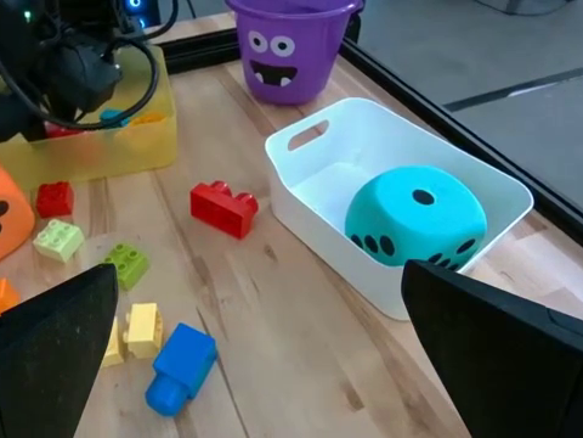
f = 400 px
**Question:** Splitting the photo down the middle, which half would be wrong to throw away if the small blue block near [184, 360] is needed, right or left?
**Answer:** left

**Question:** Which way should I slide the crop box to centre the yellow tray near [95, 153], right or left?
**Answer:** left

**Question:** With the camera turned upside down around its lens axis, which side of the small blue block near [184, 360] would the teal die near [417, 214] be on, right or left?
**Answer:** left

